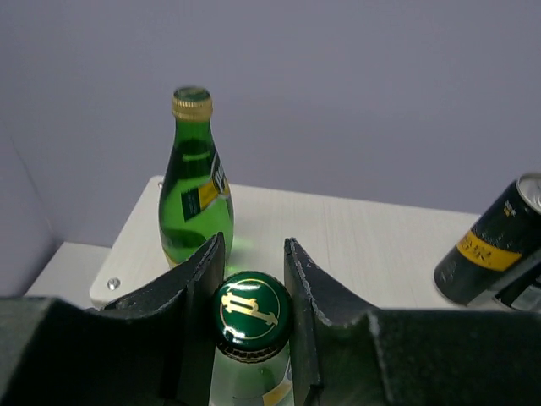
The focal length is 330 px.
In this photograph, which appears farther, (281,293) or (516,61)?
(516,61)

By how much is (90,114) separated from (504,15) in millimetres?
634

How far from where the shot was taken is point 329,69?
19.19 inches

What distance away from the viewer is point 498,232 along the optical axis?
0.889 feet

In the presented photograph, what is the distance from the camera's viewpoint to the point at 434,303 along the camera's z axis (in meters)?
0.345

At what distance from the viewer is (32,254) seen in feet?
2.325

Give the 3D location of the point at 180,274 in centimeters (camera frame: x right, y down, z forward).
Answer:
(-2.6, 2.0, 9.7)

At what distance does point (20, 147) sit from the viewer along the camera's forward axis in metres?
0.622

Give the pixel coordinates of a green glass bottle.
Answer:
(251, 309)

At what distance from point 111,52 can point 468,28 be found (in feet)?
1.671

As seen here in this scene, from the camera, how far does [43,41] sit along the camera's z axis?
1.617ft

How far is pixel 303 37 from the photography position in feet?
1.514

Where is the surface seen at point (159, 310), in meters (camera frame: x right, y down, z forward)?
(-0.022, 0.021, 0.065)

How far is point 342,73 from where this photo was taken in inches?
19.23

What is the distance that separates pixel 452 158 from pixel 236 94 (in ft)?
1.262

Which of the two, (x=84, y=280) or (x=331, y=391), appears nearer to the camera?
(x=331, y=391)

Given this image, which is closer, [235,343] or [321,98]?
[235,343]

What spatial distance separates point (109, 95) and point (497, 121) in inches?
24.70
